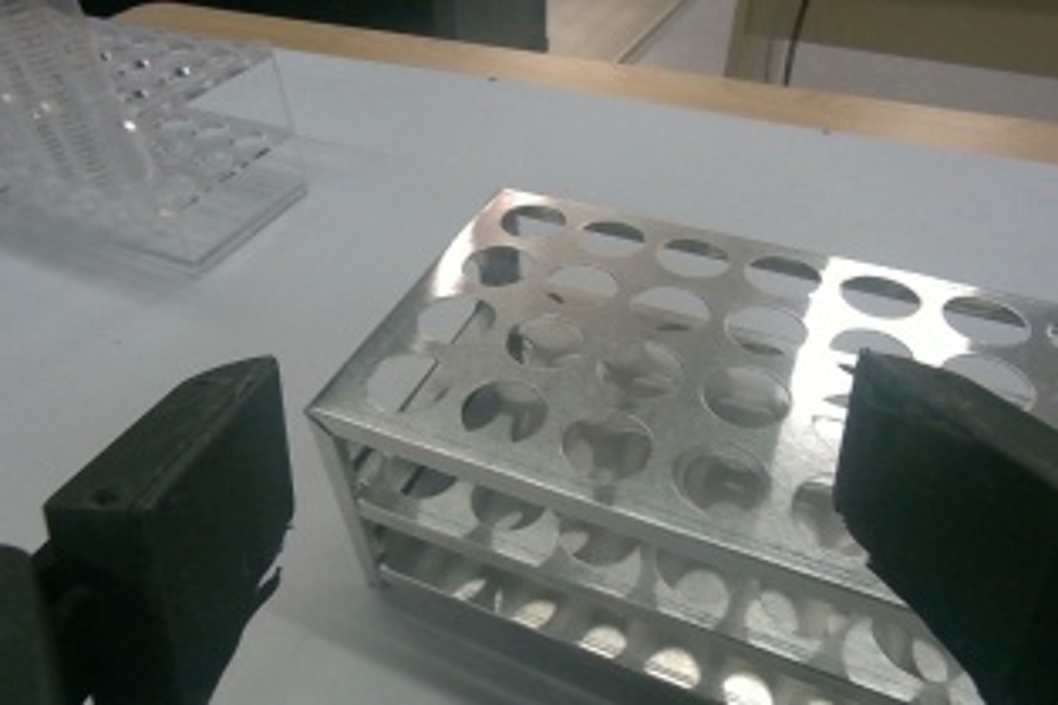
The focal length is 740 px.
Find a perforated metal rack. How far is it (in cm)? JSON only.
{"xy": [577, 416], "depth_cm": 15.7}
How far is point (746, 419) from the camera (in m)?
0.157
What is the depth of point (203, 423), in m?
0.079
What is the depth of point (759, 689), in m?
0.175
